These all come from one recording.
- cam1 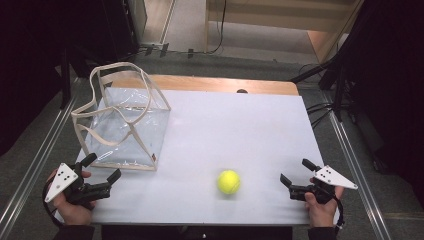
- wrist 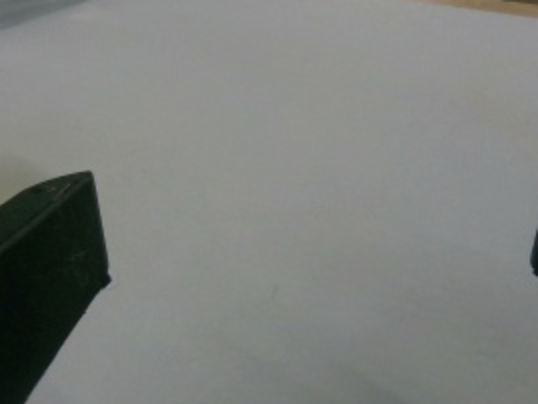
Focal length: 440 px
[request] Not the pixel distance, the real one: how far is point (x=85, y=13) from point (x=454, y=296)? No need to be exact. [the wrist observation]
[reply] They're about 41 cm apart.
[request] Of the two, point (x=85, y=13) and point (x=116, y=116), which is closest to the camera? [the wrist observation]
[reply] Pretty sure it's point (x=116, y=116).
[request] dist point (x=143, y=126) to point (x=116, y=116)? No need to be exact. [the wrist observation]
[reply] It comes to 2 cm.
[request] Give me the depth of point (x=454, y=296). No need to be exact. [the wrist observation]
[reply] Close to 15 cm.
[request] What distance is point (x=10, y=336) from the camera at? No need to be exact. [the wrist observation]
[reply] 6 cm, roughly.
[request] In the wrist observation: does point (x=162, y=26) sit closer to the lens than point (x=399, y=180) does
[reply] no
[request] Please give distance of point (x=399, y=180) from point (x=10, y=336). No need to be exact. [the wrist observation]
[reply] ~17 cm
